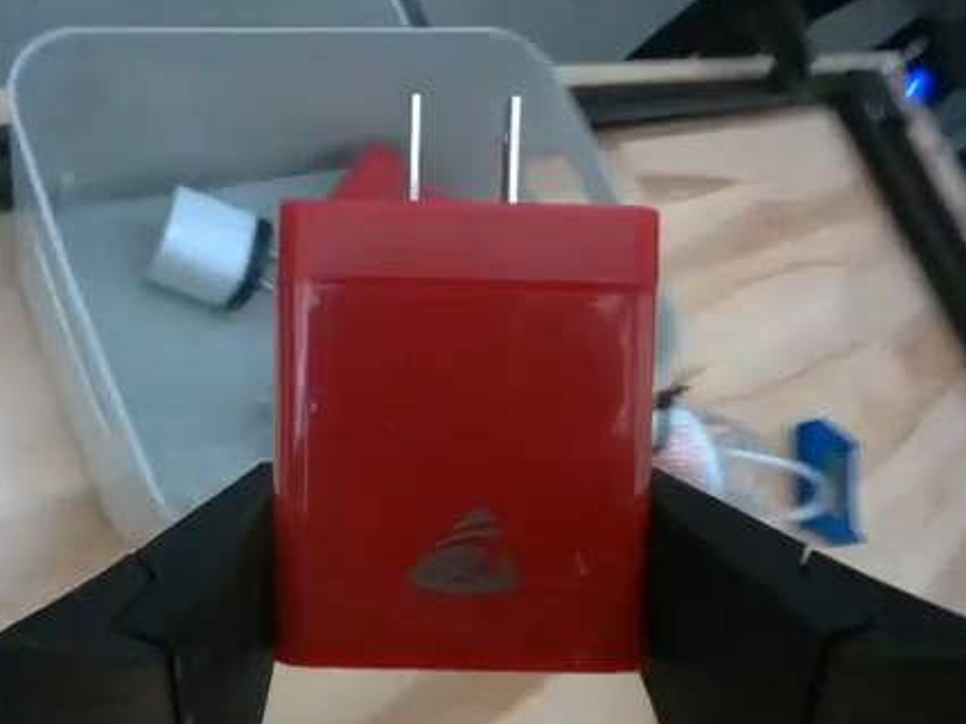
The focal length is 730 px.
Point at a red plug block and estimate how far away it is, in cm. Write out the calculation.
Position in the image: (468, 310)
Edge pixels: (458, 668), (468, 202)
Size in pixels = √((468 - 458)² + (668 - 202)²) = 466 px
Physical size ≈ 5.4 cm
Depth = focal length × physical size / size in pixels = 730 × 5.4 / 466 = 8.5 cm
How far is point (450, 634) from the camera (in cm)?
8.5
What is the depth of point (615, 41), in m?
2.137
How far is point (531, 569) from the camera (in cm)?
8.5
